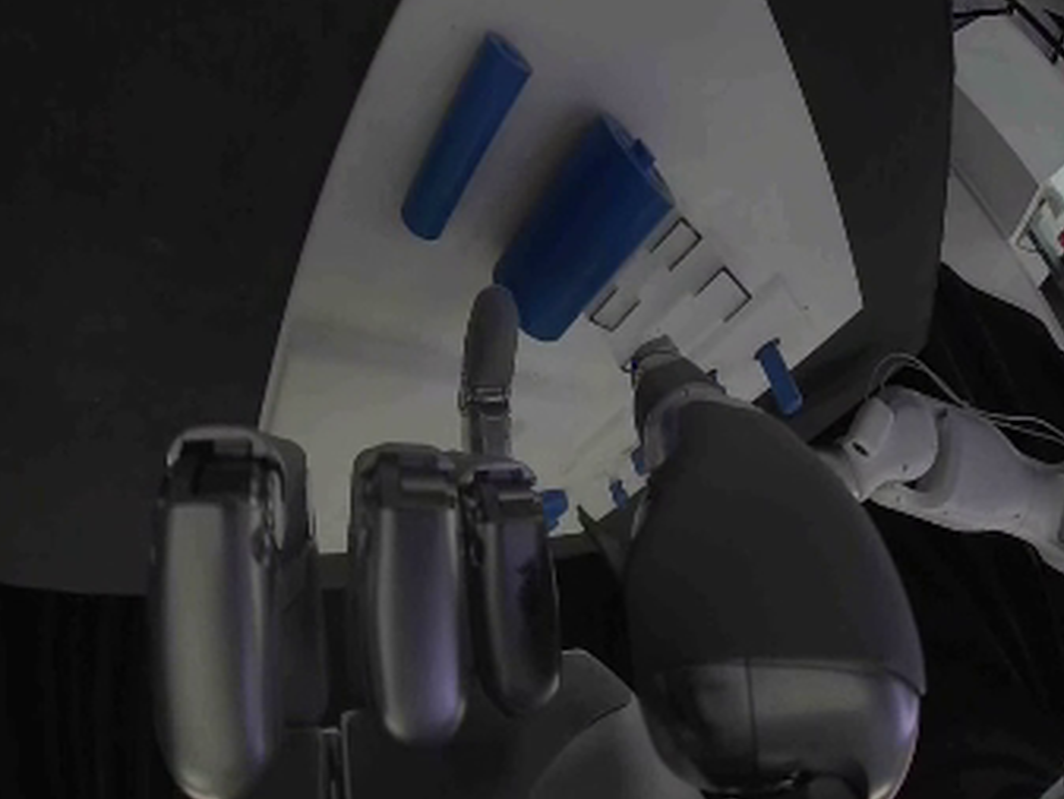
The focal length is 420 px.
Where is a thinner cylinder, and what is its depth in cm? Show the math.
Pixel: (465, 140)
Endpoints: (416, 235), (511, 46)
Apparent size = sqrt((511 - 416)^2 + (235 - 46)^2) = 212 px
Actual size ≈ 5.0 cm
Distance = focal length * actual size / apparent size = 420 * 5.0 / 212 = 9.9 cm
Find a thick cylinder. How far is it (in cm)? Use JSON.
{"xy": [585, 228], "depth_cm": 12.3}
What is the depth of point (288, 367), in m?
0.15
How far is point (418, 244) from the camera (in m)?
0.14
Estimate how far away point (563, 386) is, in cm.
24.4
